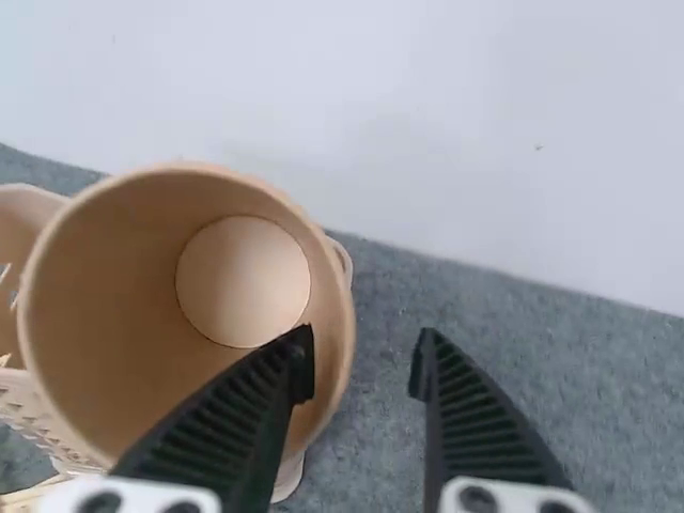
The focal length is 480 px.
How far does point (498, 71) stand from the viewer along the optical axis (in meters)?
0.297

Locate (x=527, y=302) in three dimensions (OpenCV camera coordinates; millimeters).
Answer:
(141, 37, 390)

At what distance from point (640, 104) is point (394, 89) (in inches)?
5.99

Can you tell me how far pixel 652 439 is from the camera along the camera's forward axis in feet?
1.097

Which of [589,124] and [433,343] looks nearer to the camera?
[433,343]

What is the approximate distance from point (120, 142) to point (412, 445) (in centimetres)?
33.8

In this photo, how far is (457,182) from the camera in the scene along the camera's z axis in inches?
14.67

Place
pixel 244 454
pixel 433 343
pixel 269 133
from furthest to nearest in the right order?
pixel 269 133 → pixel 433 343 → pixel 244 454

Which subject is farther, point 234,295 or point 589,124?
point 589,124

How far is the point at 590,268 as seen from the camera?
406 millimetres

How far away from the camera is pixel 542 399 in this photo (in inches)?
13.45

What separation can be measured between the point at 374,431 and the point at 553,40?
259 millimetres

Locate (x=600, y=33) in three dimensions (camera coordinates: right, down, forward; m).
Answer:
(0.138, -0.125, 0.269)

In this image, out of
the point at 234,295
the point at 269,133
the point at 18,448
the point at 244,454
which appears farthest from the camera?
the point at 269,133

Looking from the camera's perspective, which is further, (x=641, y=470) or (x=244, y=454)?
(x=641, y=470)

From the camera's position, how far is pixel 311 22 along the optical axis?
0.304m

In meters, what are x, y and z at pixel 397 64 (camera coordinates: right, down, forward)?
(0.029, -0.124, 0.310)

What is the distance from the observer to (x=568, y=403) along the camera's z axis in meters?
0.342

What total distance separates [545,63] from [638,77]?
0.180ft

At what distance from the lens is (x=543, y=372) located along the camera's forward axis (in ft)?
1.166

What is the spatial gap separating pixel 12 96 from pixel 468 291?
410mm

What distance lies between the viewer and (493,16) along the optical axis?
27.1 cm

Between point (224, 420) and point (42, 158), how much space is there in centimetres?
43.2
